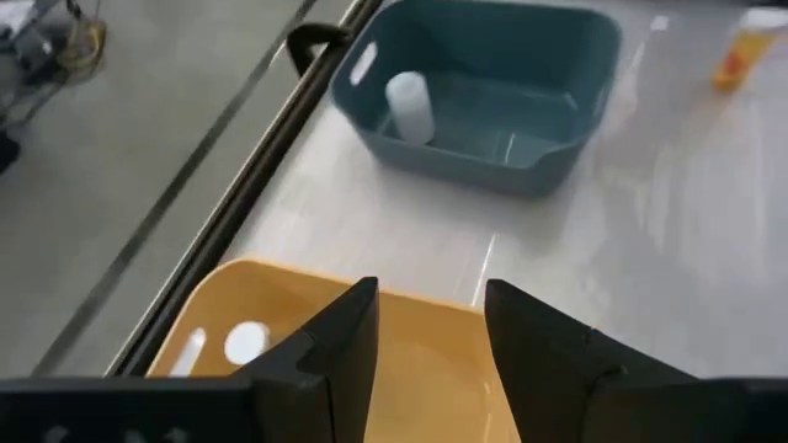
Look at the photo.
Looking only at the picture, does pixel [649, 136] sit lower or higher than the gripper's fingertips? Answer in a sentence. Pixel [649, 136] is higher in the picture.
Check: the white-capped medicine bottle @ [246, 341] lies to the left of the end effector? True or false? true
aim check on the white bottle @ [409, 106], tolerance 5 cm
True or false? true
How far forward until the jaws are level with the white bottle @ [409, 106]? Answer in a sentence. Ignoring sideways offset, the white bottle @ [409, 106] is ahead of the fingertips along the gripper's axis by 0.252 m.
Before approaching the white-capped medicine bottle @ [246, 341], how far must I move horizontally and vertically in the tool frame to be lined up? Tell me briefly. Shift 0.104 m to the left and 0.096 m down.
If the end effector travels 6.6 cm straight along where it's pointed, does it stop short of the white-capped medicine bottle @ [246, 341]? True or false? true
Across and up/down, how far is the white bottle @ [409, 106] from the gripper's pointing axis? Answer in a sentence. The gripper should go 0.001 m to the left and 0.035 m up.
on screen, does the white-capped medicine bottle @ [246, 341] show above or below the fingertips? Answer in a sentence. In the photo, the white-capped medicine bottle @ [246, 341] is below the fingertips.
